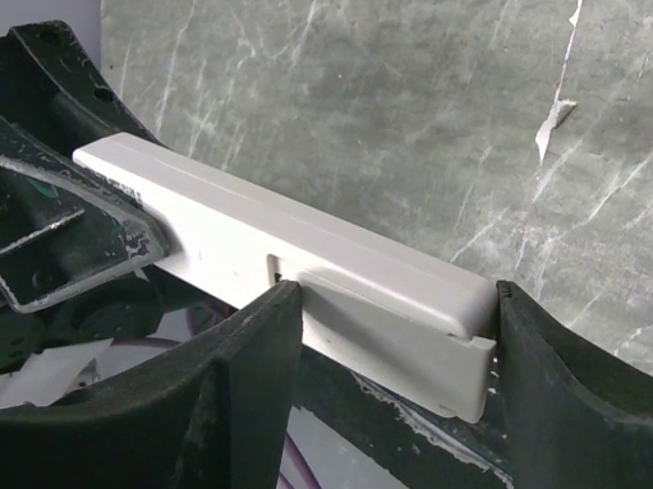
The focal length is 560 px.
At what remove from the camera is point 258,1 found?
403 millimetres

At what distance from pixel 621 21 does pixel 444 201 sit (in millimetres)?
130

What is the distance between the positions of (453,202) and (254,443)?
22.3cm

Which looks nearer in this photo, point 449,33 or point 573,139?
point 573,139

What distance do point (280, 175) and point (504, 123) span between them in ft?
0.622

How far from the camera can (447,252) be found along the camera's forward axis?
31.4 centimetres

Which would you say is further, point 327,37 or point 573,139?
point 327,37

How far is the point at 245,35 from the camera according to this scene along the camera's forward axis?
0.420 metres

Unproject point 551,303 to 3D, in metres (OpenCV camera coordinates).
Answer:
(0.114, 0.030, 0.270)

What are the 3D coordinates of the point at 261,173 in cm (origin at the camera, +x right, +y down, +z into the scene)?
(-4.8, -5.5, 43.3)

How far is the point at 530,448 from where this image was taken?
0.094 metres

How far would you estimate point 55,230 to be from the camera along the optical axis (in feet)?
0.689

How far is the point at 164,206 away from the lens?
6.95 inches

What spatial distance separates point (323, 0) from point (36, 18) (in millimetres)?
381

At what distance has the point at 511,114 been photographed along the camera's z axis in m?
0.269

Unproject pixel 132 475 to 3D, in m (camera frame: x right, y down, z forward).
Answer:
(-0.021, 0.025, 0.066)

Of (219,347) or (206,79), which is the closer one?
(219,347)

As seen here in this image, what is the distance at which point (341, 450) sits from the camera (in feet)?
1.343

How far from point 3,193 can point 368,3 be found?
216mm

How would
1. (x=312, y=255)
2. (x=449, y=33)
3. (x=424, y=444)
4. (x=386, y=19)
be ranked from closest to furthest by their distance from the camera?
(x=312, y=255) → (x=449, y=33) → (x=386, y=19) → (x=424, y=444)

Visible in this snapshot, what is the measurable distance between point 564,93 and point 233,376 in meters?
0.218

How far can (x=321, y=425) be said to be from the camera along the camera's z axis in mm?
422

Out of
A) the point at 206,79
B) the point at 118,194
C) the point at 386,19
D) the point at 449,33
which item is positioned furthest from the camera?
the point at 206,79
